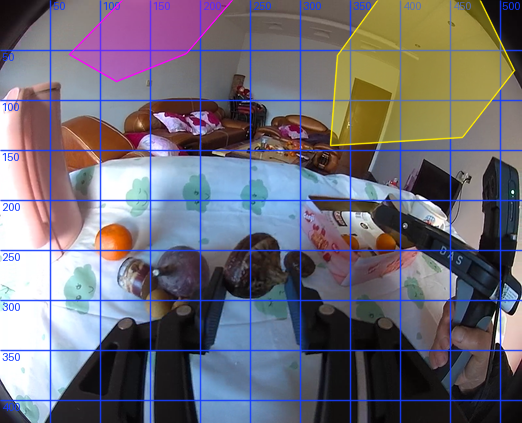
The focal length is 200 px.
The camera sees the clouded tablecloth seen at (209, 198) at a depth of 311 mm.
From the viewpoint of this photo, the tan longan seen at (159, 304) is 144 mm away.
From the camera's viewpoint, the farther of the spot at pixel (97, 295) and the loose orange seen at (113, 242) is the loose orange seen at (113, 242).
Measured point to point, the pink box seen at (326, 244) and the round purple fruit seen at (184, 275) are 188 mm apart.
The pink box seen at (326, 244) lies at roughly 257 mm from the camera.
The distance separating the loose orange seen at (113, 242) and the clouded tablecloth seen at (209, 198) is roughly 168 mm.
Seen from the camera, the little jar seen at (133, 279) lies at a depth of 147 mm.
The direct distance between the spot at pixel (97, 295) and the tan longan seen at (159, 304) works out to 79 mm.
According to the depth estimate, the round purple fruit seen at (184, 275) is 151 mm from the camera.
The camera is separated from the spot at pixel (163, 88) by 2201 mm.
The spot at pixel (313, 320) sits 71 mm from the camera.
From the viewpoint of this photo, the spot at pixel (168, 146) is 1178 mm away.
